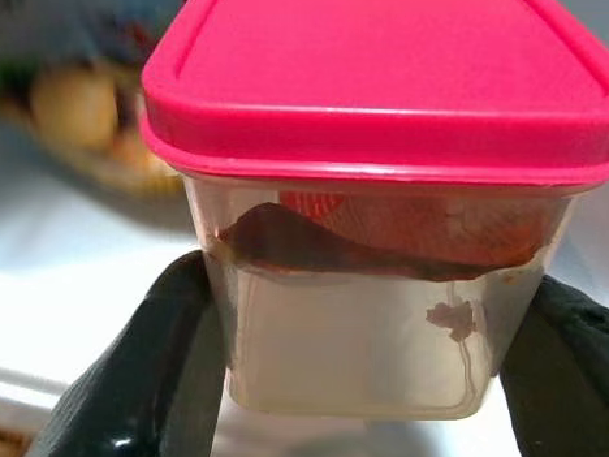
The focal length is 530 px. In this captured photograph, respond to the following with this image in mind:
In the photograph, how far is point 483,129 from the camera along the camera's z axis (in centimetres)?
6.0

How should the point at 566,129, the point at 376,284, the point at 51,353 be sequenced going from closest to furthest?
the point at 566,129 < the point at 376,284 < the point at 51,353

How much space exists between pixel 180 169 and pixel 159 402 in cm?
2.8

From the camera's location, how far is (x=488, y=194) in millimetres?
65

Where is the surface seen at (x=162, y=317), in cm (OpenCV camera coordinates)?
(-2.0, 1.2, 7.5)

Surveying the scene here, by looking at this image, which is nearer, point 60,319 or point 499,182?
point 499,182

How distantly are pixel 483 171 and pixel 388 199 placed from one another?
0.48 inches

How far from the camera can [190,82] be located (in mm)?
65

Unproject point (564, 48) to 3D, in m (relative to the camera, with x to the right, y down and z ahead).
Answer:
(0.038, -0.027, 0.077)

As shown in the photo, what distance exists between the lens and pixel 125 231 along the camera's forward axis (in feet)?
0.66

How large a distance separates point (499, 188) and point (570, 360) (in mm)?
27

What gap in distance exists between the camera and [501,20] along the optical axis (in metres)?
0.09

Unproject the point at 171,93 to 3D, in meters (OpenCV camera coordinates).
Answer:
(-0.016, -0.016, 0.063)

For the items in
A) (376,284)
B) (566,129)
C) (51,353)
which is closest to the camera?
(566,129)

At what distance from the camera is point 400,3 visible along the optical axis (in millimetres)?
93

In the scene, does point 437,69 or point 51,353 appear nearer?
point 437,69

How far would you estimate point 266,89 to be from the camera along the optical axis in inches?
2.50

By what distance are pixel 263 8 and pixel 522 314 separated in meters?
0.07

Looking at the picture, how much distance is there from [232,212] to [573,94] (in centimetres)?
4.6

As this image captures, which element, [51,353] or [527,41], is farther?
[51,353]

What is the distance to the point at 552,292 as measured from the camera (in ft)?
0.27

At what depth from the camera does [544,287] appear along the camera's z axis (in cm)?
8.2
